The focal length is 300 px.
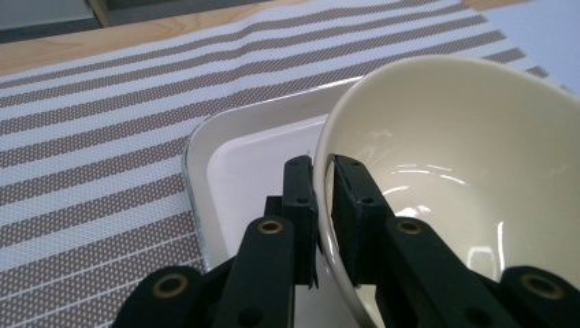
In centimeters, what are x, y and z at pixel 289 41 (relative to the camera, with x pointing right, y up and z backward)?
(-0.1, 9.3, -22.4)

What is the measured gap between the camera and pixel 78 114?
0.580 feet

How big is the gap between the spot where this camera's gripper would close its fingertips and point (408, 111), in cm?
5.5

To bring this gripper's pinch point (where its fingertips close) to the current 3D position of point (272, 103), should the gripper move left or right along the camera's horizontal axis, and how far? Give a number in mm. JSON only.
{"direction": "left", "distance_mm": 20}

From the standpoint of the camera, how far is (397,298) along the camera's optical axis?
0.212ft

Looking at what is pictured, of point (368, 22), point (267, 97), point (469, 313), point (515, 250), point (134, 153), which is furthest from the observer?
point (368, 22)

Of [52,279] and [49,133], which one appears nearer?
[52,279]

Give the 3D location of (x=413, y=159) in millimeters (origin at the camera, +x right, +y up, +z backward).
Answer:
(62, 2, -148)

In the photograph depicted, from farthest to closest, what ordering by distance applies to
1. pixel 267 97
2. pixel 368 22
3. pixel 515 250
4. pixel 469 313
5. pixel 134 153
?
pixel 368 22 → pixel 267 97 → pixel 134 153 → pixel 515 250 → pixel 469 313

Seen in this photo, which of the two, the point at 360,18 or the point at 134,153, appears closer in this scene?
the point at 134,153

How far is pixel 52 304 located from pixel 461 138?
0.632 ft

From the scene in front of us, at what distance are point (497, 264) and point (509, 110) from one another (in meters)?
0.065

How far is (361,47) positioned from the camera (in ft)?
0.740

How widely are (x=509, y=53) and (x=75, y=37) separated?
349mm

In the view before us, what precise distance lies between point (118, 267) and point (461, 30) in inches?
11.61

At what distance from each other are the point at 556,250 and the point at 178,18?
0.291 metres

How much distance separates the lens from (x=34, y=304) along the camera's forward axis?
0.408 feet

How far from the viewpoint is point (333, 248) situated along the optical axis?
0.077m

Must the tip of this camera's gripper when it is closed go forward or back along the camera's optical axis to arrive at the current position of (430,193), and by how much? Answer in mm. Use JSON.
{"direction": "forward", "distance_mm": 32}

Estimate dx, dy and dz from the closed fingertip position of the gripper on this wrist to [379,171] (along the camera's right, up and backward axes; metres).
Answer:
(0.035, 0.004, -0.035)

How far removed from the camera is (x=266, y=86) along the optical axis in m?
0.197

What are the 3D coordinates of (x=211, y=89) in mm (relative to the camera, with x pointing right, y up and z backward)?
(-51, 48, -193)

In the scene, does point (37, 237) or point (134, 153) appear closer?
point (37, 237)

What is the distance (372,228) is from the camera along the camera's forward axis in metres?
0.072

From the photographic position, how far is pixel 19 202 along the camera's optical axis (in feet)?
0.480

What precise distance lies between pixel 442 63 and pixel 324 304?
107 millimetres

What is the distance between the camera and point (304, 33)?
0.758ft
